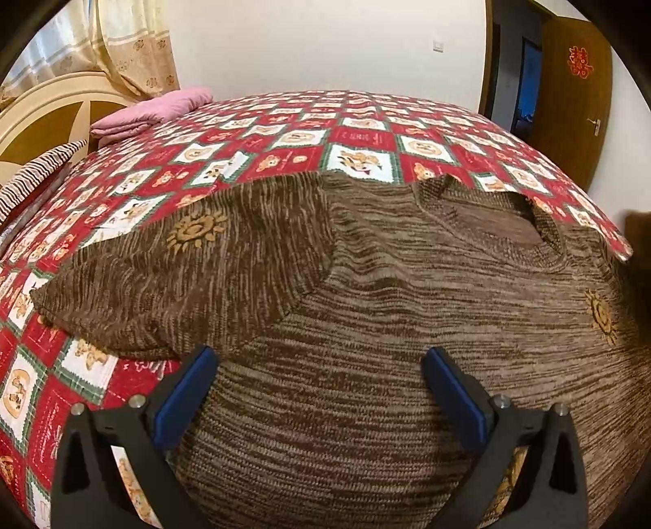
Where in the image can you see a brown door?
(573, 90)

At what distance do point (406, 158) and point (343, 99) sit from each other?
0.554 m

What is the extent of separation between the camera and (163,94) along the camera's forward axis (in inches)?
39.63

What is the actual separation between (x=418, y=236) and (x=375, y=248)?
0.128ft

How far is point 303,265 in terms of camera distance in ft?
0.459

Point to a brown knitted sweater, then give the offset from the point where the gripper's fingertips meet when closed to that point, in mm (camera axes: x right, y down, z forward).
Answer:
(366, 326), offset (23, -13, -16)

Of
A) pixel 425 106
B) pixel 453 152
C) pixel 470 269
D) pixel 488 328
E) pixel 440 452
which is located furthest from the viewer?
pixel 425 106

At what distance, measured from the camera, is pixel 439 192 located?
0.204 meters

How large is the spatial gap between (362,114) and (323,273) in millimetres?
469

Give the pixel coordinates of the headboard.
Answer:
[44, 122]

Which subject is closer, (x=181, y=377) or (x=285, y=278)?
(x=181, y=377)

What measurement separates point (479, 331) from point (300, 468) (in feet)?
0.350

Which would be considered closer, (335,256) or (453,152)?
(335,256)

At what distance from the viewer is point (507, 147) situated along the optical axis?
38.4 cm

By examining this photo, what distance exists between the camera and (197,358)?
0.299 feet

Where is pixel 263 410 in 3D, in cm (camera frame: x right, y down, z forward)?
(-2.2, 5.2, 9.0)

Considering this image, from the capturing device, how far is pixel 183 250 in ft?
0.536

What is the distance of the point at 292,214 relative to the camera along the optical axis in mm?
170

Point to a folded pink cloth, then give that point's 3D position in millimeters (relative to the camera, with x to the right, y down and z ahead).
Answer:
(150, 112), at (-672, -671, 667)

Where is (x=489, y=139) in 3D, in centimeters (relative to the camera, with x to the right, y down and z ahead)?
(38.6, -31.6, 40.3)

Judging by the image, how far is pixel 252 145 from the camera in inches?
13.27

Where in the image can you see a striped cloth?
(36, 175)
